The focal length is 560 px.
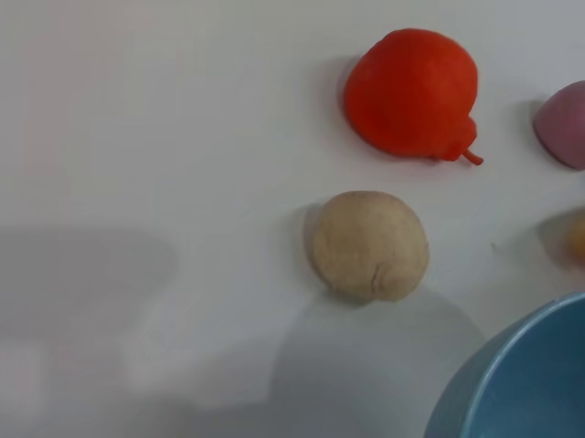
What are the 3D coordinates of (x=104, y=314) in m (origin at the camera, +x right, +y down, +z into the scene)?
(-0.083, 0.043, 0.255)

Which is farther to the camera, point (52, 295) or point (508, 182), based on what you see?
point (508, 182)

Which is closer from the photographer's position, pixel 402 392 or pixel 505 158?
pixel 402 392

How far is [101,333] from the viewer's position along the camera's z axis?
9.90 inches

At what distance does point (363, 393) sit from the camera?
0.283 meters

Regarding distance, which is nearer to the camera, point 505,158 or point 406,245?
point 406,245

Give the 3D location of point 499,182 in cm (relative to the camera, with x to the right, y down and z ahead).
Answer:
(14.6, -2.6, 38.5)

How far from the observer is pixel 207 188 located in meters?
0.303

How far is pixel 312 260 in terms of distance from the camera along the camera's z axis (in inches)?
12.06

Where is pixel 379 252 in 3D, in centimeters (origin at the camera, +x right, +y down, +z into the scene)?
(4.6, 1.5, 27.4)

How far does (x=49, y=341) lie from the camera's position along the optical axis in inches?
9.55

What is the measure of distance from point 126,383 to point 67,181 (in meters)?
0.104

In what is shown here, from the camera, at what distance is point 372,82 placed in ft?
1.096

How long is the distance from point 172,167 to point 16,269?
9.2 centimetres

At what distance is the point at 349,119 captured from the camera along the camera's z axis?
0.362 meters

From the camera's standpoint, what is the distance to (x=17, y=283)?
0.815ft

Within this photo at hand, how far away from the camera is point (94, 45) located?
1.047 feet

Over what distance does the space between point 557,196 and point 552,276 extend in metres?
0.067

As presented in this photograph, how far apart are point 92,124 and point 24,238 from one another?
0.073 metres

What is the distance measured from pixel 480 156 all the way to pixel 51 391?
304 millimetres

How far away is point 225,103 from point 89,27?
0.088 meters
